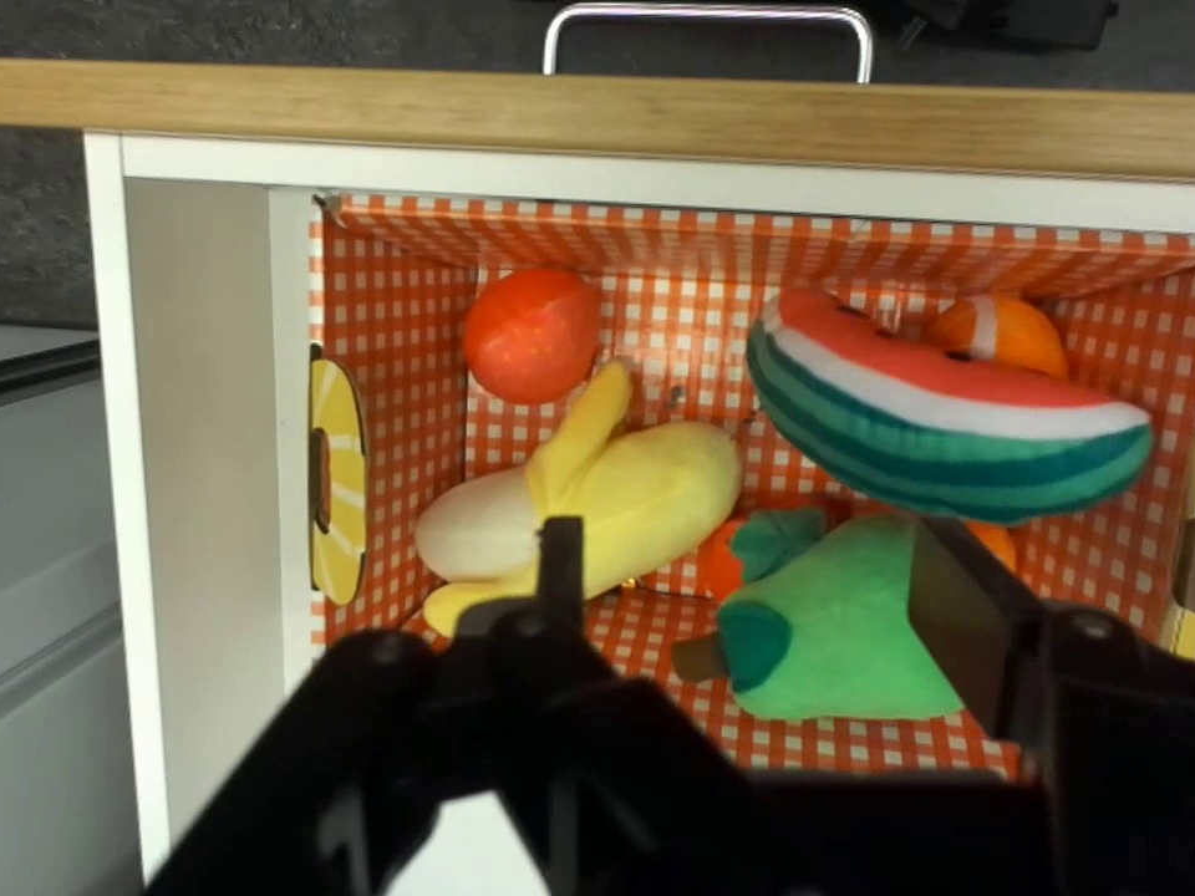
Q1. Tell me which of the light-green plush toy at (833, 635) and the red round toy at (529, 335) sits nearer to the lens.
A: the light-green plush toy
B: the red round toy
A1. A

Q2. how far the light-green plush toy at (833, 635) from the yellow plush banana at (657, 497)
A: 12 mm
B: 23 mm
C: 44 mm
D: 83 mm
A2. D

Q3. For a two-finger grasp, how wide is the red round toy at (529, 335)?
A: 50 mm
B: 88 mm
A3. A

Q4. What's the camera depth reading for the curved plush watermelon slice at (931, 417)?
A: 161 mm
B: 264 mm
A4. B

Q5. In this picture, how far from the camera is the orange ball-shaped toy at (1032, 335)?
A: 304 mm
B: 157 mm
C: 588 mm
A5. A

